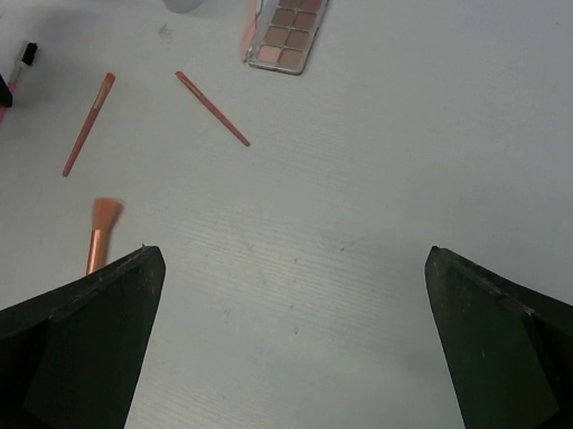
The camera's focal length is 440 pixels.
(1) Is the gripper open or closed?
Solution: The gripper is open.
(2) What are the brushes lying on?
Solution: The brushes are lying on a pale, whitish-grey surface.
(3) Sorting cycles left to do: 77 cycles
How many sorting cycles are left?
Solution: There are 77 cycles left to do.
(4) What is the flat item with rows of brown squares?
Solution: It is a makeup palette.
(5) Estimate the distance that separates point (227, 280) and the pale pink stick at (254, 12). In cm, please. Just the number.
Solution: 25.0
